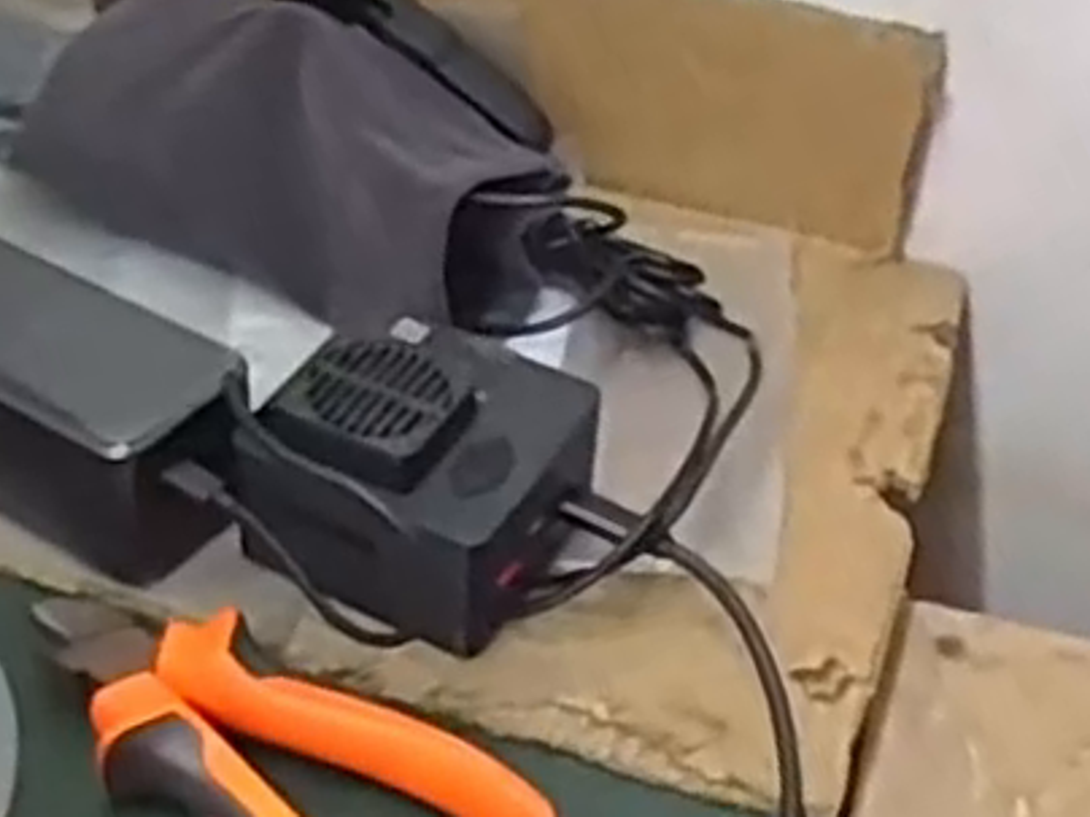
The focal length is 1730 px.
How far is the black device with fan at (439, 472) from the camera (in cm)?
46.5
